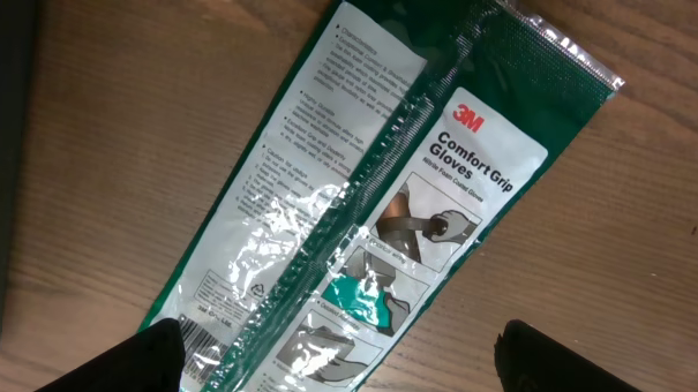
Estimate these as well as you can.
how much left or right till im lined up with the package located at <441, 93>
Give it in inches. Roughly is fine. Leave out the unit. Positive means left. -2
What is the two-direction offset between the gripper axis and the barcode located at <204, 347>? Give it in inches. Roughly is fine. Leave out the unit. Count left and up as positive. (3, -4)
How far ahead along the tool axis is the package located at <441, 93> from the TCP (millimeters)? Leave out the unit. 114
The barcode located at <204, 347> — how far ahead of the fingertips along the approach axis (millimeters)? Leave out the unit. 93
